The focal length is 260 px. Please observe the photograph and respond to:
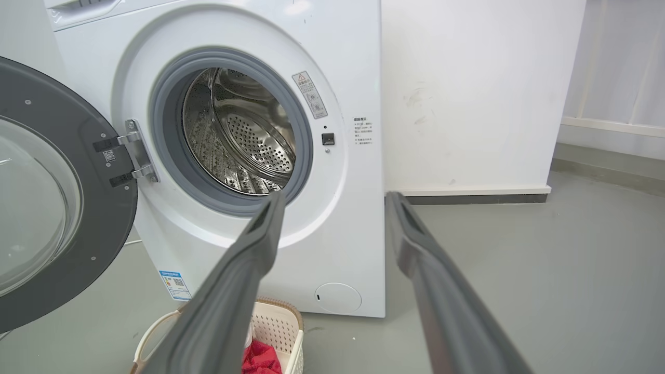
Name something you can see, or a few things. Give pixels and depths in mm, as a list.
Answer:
- washing machine [354,233]: 525 mm

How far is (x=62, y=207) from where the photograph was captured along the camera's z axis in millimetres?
441

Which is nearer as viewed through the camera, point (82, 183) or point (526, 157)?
point (82, 183)

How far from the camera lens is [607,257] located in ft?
2.405

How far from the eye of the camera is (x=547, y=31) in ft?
2.599

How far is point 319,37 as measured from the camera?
38.1cm

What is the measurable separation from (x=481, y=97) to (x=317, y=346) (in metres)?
0.952

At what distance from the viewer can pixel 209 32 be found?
0.419 metres

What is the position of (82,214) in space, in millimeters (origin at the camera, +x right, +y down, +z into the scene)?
(-468, 62, 468)

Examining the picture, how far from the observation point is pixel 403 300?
27.53 inches

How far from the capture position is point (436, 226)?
3.188 feet

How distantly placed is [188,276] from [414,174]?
0.879 metres

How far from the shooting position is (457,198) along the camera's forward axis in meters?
1.084

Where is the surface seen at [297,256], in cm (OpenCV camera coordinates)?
(-7.4, 16.9, 57.8)

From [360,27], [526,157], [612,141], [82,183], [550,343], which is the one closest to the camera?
[360,27]

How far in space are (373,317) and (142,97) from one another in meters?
0.730

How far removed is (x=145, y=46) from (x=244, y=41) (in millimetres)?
196

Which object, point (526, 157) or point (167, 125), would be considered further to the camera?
point (526, 157)
